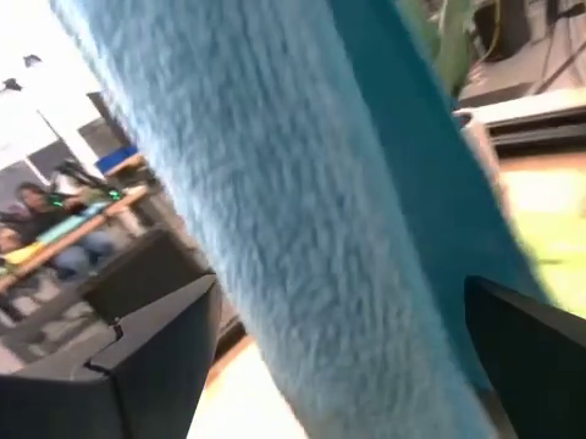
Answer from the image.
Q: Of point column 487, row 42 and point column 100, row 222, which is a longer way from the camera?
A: point column 487, row 42
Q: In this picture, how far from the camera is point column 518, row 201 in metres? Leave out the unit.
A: 0.37
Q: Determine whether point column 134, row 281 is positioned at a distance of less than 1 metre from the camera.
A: Nope
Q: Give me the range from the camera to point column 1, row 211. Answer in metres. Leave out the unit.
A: 2.89
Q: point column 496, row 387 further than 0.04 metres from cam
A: Yep
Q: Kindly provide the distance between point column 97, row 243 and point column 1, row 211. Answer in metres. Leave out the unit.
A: 0.66
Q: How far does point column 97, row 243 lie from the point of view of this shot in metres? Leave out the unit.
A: 3.15
